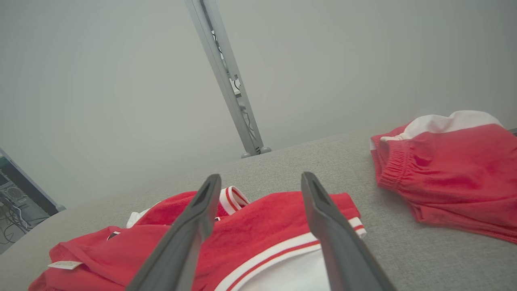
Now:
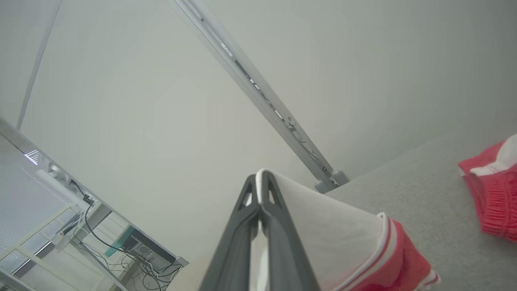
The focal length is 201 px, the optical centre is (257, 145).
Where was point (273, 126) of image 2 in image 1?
[216, 81]
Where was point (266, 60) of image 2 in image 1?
[230, 4]
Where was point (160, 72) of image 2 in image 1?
out of view
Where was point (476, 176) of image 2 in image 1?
[384, 141]
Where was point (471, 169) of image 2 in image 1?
[381, 137]
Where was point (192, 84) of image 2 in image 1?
out of view
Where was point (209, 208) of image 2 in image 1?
[115, 155]
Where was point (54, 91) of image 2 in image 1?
out of view
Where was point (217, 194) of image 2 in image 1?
[129, 141]
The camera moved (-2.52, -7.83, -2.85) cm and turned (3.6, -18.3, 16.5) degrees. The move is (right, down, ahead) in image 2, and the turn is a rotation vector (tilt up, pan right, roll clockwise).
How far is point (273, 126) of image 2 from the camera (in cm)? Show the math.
In image 1: (216, 81)
Lens distortion: small
With the camera's turn undone = (216, 81) rotated by (-3.6, 18.3, -16.5) degrees = (266, 101)
Parallax in y = 101 - 126 = -25 px
Pixels from centre = 101 - 145 = -44 px
Depth = (focal length * move down - pixels from centre * move ahead) / parallax = (201 * (-7.83) - (-44) * (-2.85)) / (-25) = (-1573.83 - 125.4) / (-25) = -1699.23 / (-25) = 68.0 cm
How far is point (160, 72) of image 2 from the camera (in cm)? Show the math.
In image 1: out of view, so can't triangulate
Estimated depth: about 64.9 cm
